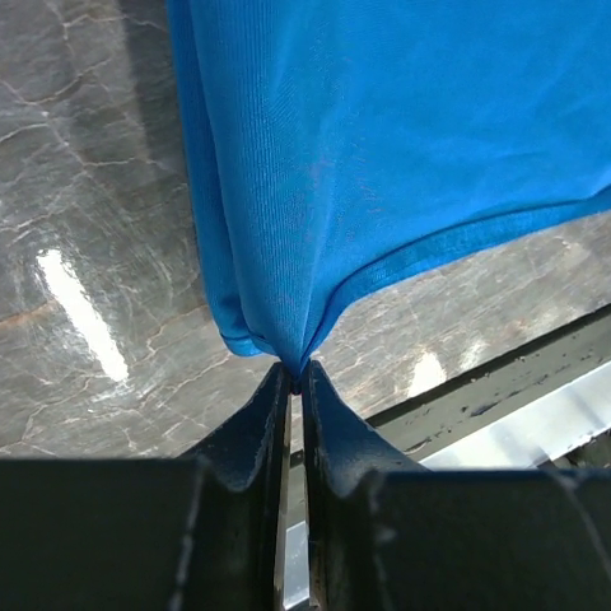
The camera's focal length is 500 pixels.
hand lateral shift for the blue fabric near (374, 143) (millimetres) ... 23 right
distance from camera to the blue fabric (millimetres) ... 144
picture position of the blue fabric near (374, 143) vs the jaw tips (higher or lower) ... higher
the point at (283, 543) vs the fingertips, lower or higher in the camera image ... lower
